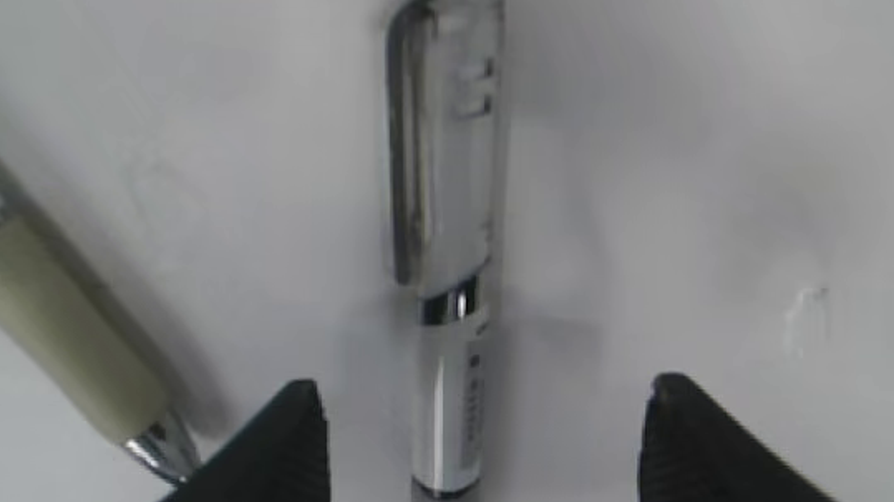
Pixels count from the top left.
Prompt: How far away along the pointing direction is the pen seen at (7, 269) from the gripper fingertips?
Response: 0.5cm

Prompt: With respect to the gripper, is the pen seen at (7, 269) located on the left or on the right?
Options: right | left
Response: left

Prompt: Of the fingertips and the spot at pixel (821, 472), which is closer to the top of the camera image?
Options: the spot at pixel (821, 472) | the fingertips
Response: the fingertips

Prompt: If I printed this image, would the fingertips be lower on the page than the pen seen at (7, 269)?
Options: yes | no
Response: yes

